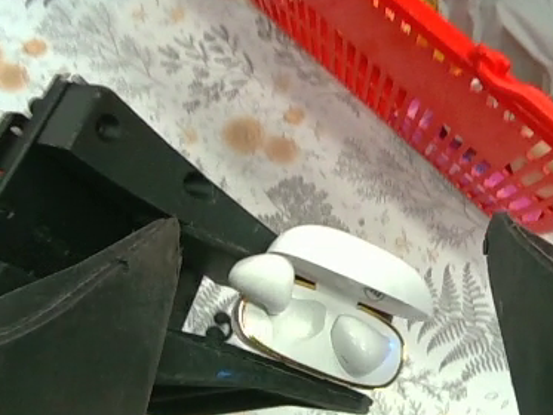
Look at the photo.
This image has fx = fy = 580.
Calculate the distance from the spot at pixel (540, 304) to the case seen at (323, 313). (in centimeters) Roughly is fine. Number only.
Answer:
8
Need depth of the case seen at (323, 313) from the camera. (in centimeters) Roughly is fine. Number only.
Answer:
18
Which is closer to where the photo was taken from, the spot at pixel (114, 288) or the spot at pixel (346, 252)?
Answer:
spot at pixel (114, 288)
Estimate the true distance between the spot at pixel (386, 116) and the spot at pixel (481, 71). (in centimeters) Roughly is fine. Number only.
Answer:
22
How far off is the spot at pixel (455, 270) from whoever took this picture? (in centimeters) Roughly is fine. Number only.
Answer:
54
